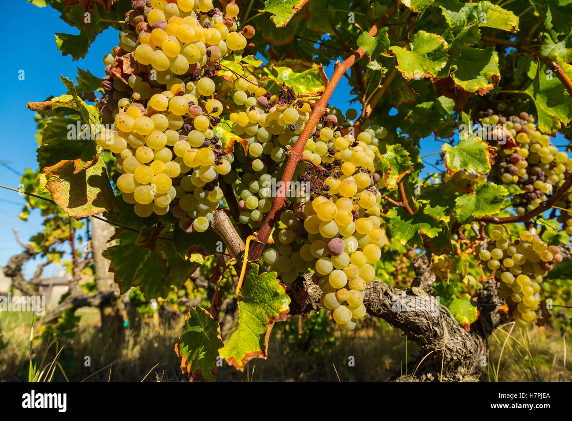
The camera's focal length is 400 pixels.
Q: width check, the grape bunch near (333, 221) vs 20 centimeters: is it wider
A: No
Q: Which is the bigger of the two objects in reality, the grape bunch near (333, 221) or the green grape leaf near (255, 317)?
A: The grape bunch comes out bigger.
Q: Length of the straight line joining the green grape leaf near (255, 317) and the vine branch near (303, 139), in cm? Round it.
A: roughly 16 centimeters
